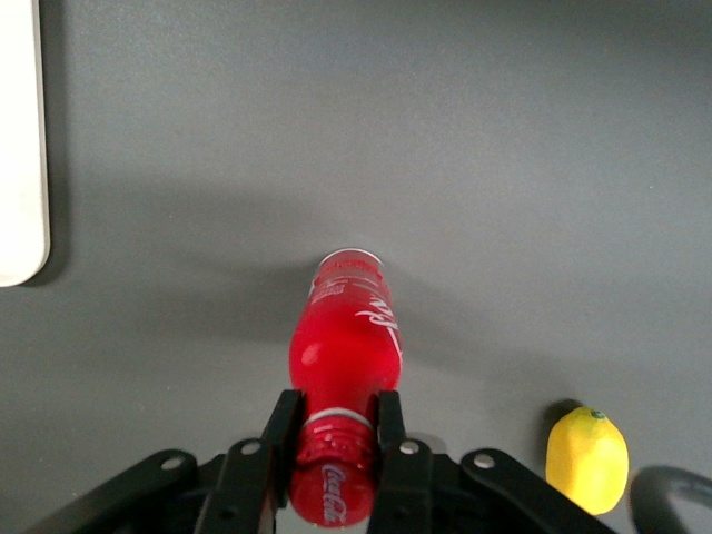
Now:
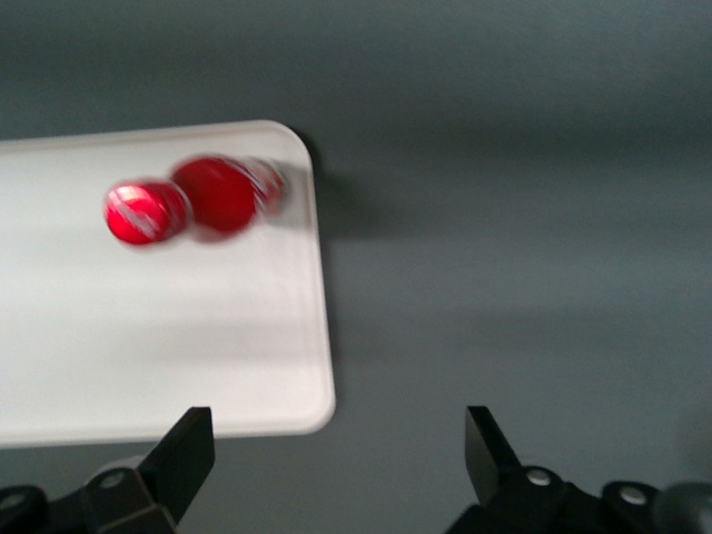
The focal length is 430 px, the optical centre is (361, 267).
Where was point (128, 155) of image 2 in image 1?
out of view
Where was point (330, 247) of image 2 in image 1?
[62, 20]
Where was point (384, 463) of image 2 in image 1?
[118, 350]
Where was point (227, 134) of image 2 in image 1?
out of view
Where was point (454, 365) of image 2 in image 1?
[220, 234]
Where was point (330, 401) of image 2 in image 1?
[47, 248]
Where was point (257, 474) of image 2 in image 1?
out of view
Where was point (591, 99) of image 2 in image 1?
out of view
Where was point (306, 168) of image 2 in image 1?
out of view
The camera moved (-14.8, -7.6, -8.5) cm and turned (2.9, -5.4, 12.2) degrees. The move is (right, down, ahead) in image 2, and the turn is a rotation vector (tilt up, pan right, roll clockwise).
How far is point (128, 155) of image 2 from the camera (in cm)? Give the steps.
Match in image 1: out of view, so can't triangulate
Depth ≈ 33.6 cm
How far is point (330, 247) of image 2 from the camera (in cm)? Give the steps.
Match in image 1: (62, 20)
Lens distortion: small
Corrected for the turn = (62, 20) rotated by (-2.9, 5.4, -12.2) degrees = (86, 120)
Parallax in x = 86 - 330 = -244 px
Pixels from centre = 86 - 361 = -275 px
Depth = (focal length · move right - pixels from centre · move ahead) / parallax = (430 · (-14.8) - (-275) · (-8.5)) / (-244) = (-6364 - 2337.5) / (-244) = -8701.5 / (-244) = 35.7 cm
